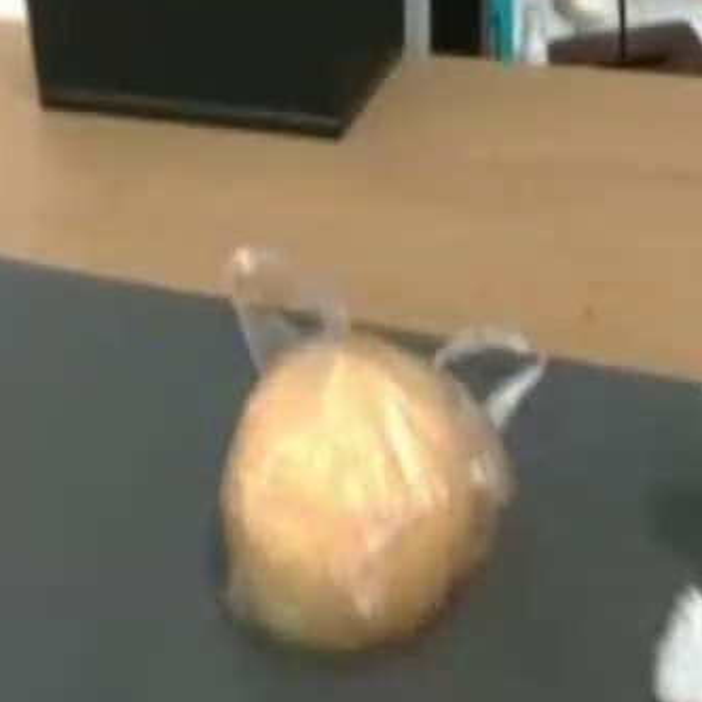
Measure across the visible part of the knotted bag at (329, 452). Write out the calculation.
True span ≈ 8.5 cm
Endpoints: (229, 448), (507, 461)
Span in the image = √((507 - 229)² + (461 - 448)²) = 278 px
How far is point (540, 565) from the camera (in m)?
0.33
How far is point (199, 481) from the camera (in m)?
0.37
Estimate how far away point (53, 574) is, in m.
0.34
